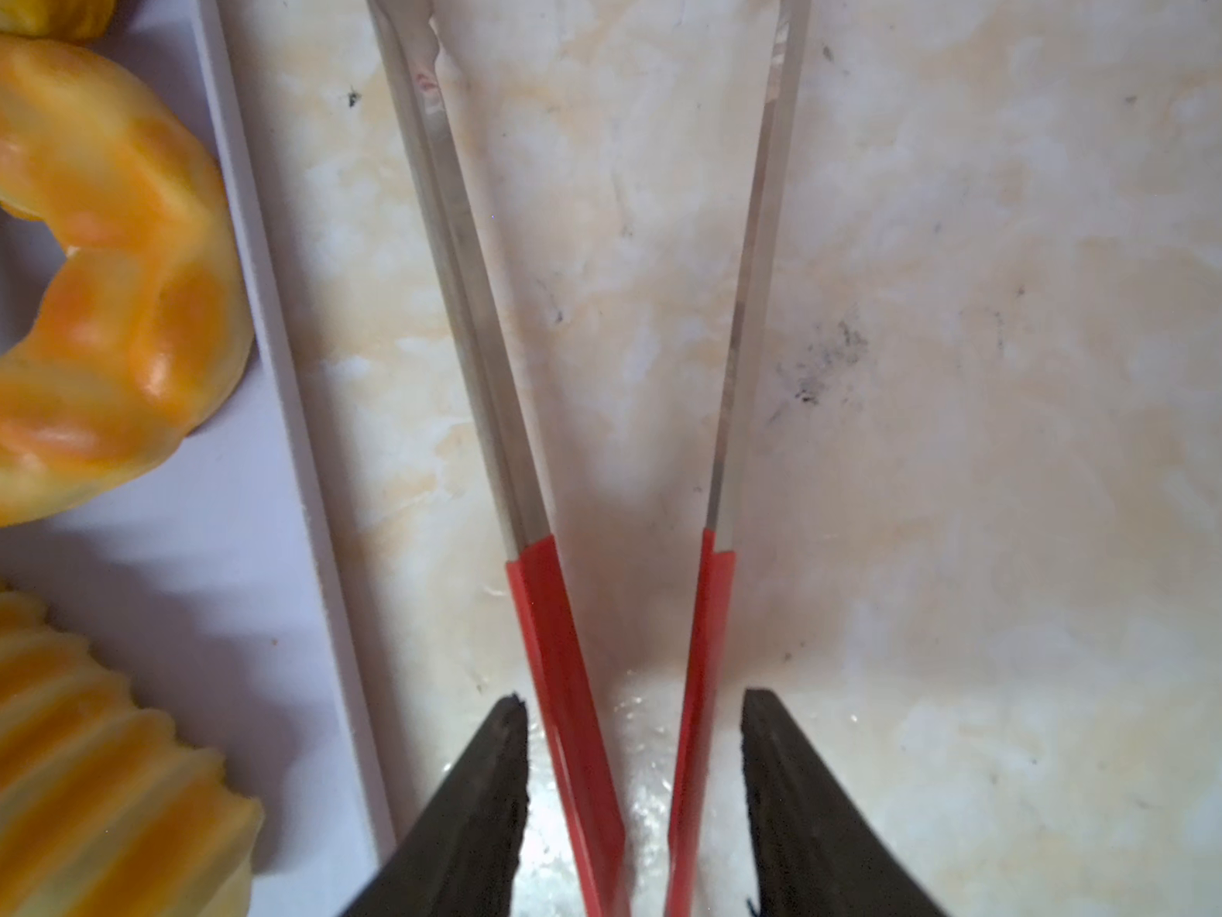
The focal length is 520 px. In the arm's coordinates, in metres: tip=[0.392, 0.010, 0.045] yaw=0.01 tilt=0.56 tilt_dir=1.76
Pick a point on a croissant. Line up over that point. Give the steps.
Croissant: pixel (17, 121)
Where the gripper would land: (643, 675)
Error right in the image ≈ -0.131 m
Error up in the image ≈ 0.115 m
Image right, in the arm's axes = (cos(yaw), sin(yaw)) = (cos(0.01), sin(0.01)) = (1.000, 0.010)
Image up, in the arm's axes = (-sin(yaw), cos(yaw)) = (-0.010, 1.000)
Move = error right × image right + error up × image up = -0.131 × (1.000, 0.010) + 0.115 × (-0.010, 1.000) = (-0.132, 0.114) m
Goal = tip + move = (0.392, 0.010) + (-0.132, 0.114) = (0.260, 0.124) m
Distance to move = √((-0.132)² + 0.114²) = 0.174 m
Already lined up (within 0.02 m)? 0.174 ≥ 0.02, so no
